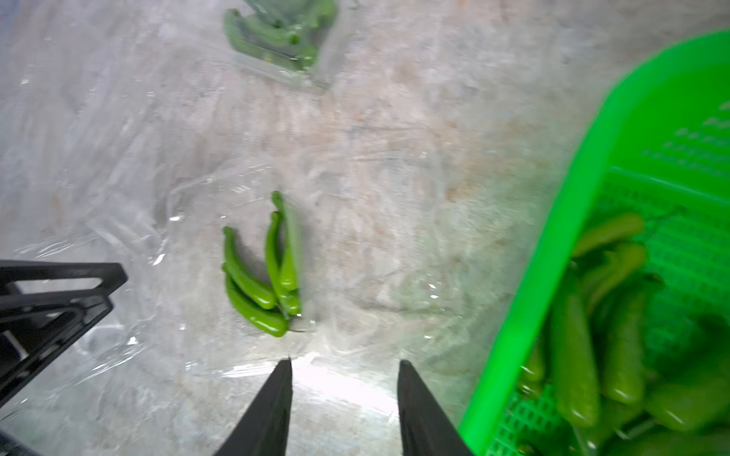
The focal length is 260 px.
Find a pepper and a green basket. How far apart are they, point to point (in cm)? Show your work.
Pepper: pixel (259, 292), depth ≈ 26.0 cm
Green basket: pixel (650, 165), depth ≈ 19.9 cm
Offset in the image plane ≈ 34.2 cm
Depth offset = 26.0 - 19.9 = 6.1 cm
Total distance = √(offset in the image plane² + depth offset²) = √(34.2² + 6.1²) = 34.7 cm
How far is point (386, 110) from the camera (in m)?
0.269
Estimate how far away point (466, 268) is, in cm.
24.1
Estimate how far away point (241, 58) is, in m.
0.316
